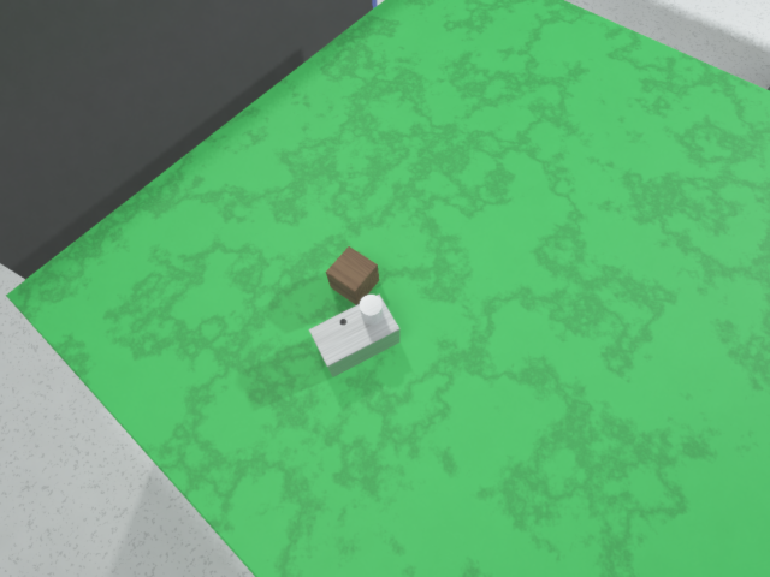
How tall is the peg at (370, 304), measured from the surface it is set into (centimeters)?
2.4

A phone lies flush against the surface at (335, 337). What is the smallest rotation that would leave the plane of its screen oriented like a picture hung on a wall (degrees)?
90

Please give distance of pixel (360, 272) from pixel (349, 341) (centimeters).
7.2

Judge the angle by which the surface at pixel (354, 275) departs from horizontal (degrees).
0

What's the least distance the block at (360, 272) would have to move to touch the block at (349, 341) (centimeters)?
1.4

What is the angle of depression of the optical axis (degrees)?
64

